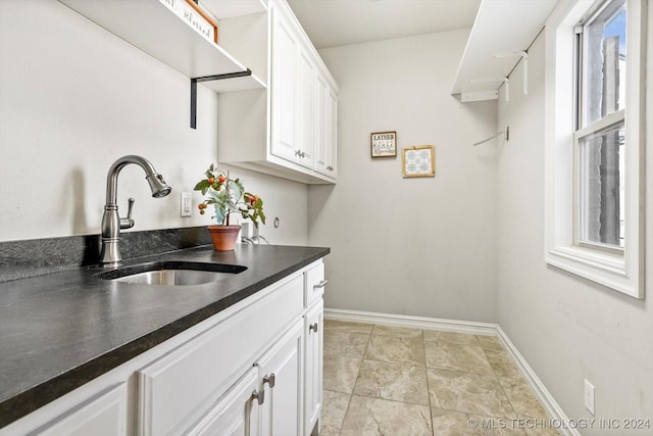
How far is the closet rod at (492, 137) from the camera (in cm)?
252.0
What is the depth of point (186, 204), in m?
1.479
